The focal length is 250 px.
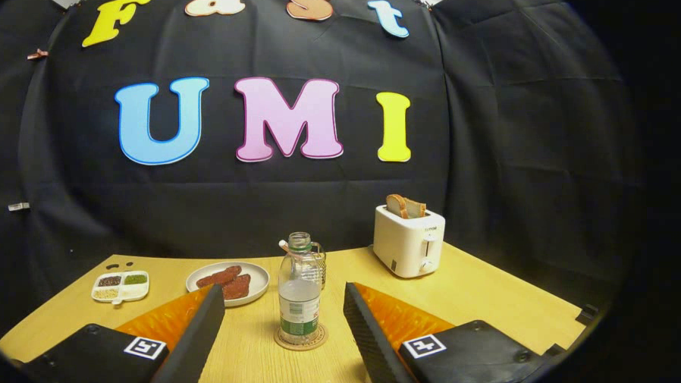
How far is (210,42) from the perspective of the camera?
60.7 cm

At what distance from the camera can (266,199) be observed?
0.748 metres

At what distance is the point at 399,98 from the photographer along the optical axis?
36.82 inches

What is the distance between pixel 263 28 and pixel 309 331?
1.010 meters

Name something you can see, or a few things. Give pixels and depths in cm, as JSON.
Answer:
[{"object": "coaster", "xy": [300, 340], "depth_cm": 33.9}]

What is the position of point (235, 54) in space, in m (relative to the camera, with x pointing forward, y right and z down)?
(0.651, -0.323, -0.527)

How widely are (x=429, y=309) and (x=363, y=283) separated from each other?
0.188 metres

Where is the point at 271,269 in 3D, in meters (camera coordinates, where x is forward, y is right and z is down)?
(0.650, -0.185, 0.255)

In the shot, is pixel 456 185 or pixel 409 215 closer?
pixel 409 215

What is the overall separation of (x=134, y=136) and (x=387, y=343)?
83.4 cm

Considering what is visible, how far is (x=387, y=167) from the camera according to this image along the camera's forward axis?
934 mm

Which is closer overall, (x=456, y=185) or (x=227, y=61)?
(x=227, y=61)

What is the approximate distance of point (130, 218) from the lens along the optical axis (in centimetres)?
57.4

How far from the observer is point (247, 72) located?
677mm

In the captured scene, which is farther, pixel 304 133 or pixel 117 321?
pixel 304 133

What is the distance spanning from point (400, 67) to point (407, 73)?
0.048 m

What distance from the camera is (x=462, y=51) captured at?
946 millimetres

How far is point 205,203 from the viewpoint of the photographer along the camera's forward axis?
2.203 feet
